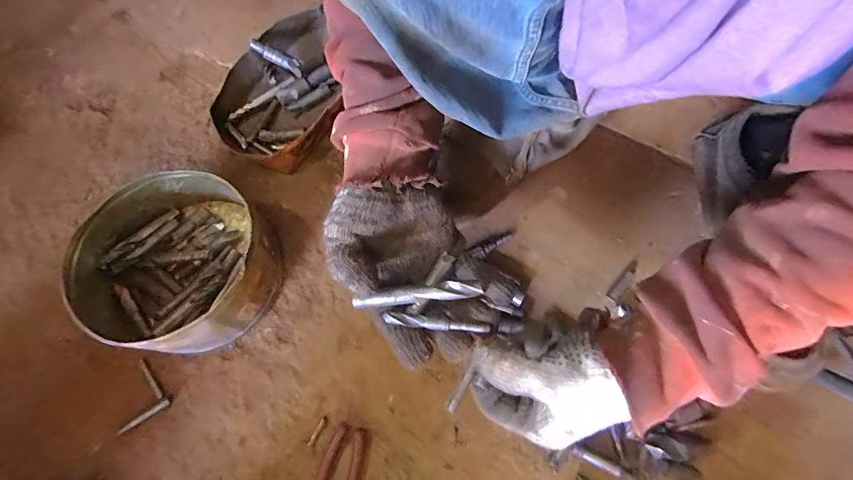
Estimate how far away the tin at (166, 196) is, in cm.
45.9
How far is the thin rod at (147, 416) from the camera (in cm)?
43.4
